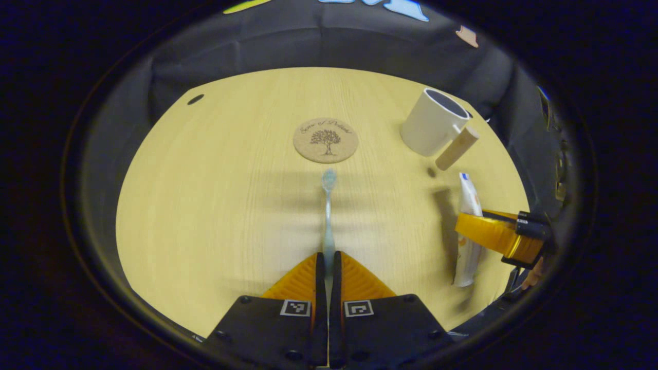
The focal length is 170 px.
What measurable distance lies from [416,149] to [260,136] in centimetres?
24.9

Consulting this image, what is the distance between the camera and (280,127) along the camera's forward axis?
23.9cm

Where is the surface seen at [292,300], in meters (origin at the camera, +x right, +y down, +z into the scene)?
(-0.020, 0.069, 0.068)

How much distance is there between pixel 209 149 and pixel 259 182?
128mm

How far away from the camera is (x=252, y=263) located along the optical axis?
14.3 centimetres

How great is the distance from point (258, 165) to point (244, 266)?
14.3 centimetres

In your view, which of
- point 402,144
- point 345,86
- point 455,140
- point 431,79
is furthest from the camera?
point 431,79

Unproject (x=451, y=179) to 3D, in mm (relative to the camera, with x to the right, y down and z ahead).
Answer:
(207, -17, 224)

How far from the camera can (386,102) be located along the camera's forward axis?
0.314m

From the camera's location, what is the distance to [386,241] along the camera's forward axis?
168 millimetres

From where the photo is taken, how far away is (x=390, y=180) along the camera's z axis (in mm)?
207

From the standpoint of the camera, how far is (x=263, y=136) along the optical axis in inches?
8.90

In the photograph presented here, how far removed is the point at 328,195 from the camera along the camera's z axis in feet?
0.590

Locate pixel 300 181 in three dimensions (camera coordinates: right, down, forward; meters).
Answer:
(-0.034, -0.009, 0.195)

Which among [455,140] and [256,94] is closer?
[455,140]

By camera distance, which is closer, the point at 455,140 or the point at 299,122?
the point at 455,140

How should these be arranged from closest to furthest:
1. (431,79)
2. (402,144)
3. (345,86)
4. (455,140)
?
(455,140), (402,144), (345,86), (431,79)

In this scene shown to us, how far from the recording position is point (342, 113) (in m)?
0.268

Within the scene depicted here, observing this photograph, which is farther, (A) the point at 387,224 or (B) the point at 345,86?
(B) the point at 345,86

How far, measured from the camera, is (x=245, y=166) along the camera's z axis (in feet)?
0.652

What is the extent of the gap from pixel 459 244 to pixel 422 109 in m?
0.210

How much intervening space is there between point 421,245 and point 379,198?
87 millimetres

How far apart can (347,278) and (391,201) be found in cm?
12.3
